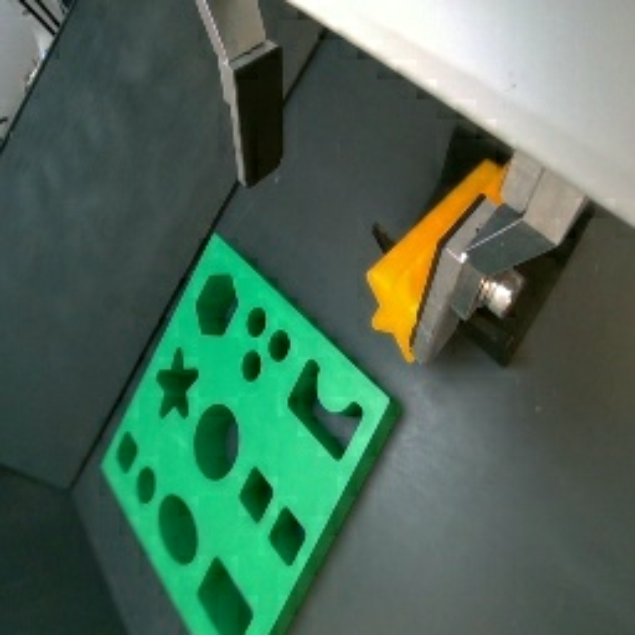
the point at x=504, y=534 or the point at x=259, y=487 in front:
The point at x=504, y=534
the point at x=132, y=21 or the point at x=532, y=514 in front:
The point at x=532, y=514
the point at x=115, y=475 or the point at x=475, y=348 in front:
The point at x=475, y=348
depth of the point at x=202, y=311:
41.1 cm
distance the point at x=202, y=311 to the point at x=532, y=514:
32.9 cm
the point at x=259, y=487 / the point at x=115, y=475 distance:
16.6 cm
